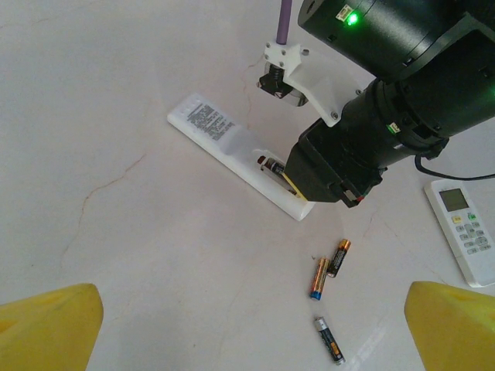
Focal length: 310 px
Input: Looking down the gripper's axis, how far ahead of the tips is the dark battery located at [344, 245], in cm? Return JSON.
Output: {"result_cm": 19.2}
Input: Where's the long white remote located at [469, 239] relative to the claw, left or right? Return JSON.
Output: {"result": "right"}
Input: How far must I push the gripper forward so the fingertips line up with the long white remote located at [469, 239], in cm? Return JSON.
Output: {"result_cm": 22.4}
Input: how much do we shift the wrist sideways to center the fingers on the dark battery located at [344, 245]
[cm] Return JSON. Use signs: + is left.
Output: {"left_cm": -9.8}
